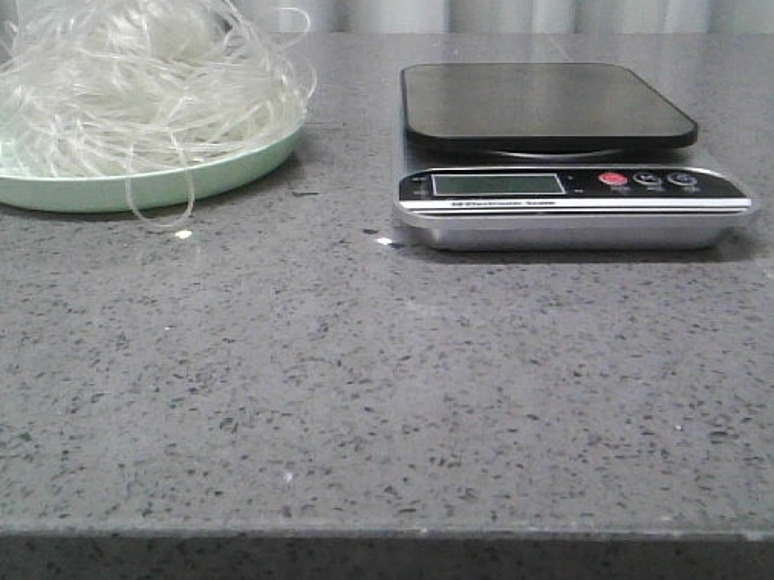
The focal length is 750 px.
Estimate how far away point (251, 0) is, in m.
0.815
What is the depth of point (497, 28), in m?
0.830
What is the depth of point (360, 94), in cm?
87.3
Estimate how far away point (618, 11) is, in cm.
81.7
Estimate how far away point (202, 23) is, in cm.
39.3
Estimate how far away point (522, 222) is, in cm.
28.8
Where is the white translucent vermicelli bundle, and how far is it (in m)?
(123, 74), 0.343 m
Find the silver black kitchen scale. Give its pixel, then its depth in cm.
(514, 156), 34.7 cm
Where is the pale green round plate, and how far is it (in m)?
(26, 164), 0.356 m
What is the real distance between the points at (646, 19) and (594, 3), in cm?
6.1
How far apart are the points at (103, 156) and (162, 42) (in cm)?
6.9
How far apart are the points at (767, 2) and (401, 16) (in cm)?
39.8
